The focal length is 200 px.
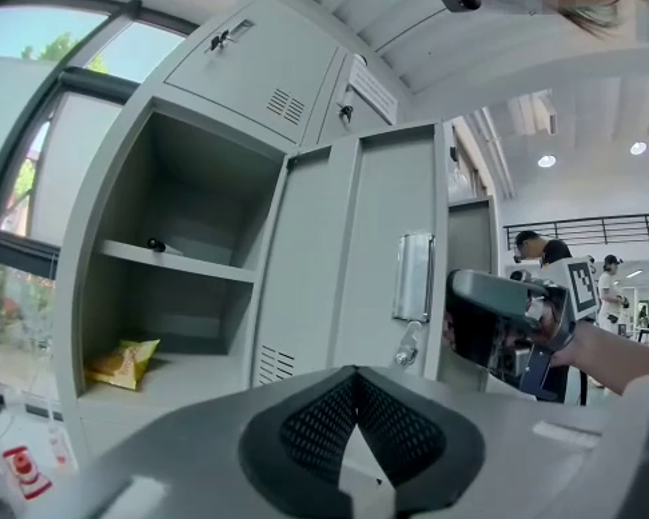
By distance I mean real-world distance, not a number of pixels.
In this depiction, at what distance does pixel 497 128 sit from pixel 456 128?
1281 millimetres

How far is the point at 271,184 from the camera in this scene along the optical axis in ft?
1.51

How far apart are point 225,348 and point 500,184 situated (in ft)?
24.31

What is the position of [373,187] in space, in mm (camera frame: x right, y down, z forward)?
(61, -94, 248)

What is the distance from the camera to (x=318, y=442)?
0.07 metres

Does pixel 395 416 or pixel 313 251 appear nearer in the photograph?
pixel 395 416

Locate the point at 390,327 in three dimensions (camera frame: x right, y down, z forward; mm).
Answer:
(67, 70, 192)

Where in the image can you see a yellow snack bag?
[123,363]

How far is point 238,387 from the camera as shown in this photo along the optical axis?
1.078ft

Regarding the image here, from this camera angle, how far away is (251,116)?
308mm

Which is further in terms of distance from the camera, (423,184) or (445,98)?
(445,98)

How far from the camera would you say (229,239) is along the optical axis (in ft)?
2.16

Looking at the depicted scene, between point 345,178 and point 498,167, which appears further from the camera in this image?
point 498,167

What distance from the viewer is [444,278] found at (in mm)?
172

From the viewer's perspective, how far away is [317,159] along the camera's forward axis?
31.6 cm

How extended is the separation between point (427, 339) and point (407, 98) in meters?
1.99

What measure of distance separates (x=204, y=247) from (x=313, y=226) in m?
0.50

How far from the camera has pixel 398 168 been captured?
232mm
